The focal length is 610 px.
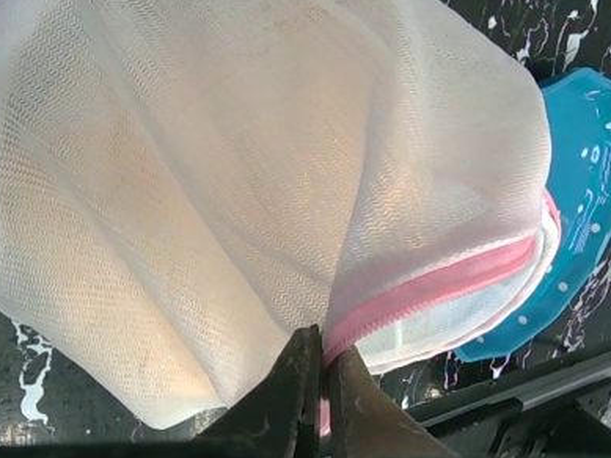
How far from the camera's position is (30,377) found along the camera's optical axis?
24.9cm

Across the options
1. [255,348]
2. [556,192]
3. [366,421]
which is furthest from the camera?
[556,192]

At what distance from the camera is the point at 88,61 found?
0.18 meters

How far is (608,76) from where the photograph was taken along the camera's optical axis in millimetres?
403

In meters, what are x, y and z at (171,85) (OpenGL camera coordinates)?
(-0.038, 0.041, -0.180)

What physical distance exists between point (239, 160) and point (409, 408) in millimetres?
309

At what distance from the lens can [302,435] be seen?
8.6 cm

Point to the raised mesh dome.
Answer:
(226, 137)

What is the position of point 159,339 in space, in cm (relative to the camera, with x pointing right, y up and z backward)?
(-4.7, -3.6, -19.8)

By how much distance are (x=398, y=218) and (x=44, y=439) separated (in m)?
0.21

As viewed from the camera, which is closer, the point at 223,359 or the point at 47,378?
the point at 223,359

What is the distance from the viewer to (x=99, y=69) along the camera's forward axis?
182 millimetres

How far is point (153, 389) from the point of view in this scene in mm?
204

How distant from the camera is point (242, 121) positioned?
0.17 meters

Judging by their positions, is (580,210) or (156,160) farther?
(580,210)

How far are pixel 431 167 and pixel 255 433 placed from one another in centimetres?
8.4

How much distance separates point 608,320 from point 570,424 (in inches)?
4.18

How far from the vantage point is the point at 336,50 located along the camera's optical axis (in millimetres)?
164
